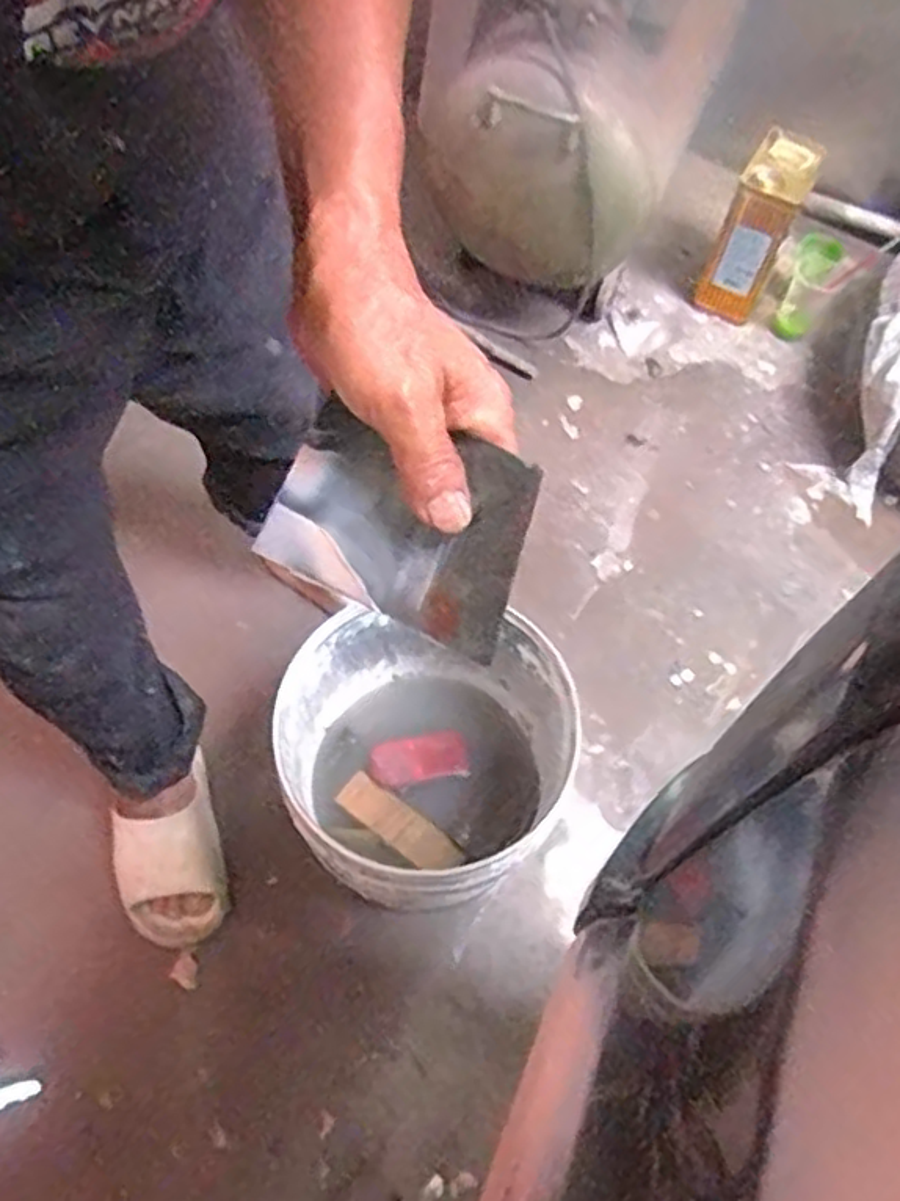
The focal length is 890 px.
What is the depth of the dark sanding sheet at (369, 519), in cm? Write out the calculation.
Edge pixels: (290, 466), (517, 567)
Actual size ≈ 10.9 cm
Size in pixels = √((517 - 290)² + (567 - 466)²) = 248 px
Depth = focal length · actual size / size in pixels = 890 · 10.9 / 248 = 39.1 cm
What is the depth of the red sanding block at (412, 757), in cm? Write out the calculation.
Edge pixels: (366, 771), (466, 749)
Actual size ≈ 11.8 cm
Size in pixels = √((466 - 366)² + (771 - 749)²) = 102 px
Depth = focal length · actual size / size in pixels = 890 · 11.8 / 102 = 103.0 cm
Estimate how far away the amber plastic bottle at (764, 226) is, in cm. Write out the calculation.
Edge pixels: (798, 136), (713, 315)
Actual size ≈ 32.6 cm
Size in pixels = √((798 - 713)² + (315 - 136)²) = 198 px
Depth = focal length · actual size / size in pixels = 890 · 32.6 / 198 = 146.5 cm
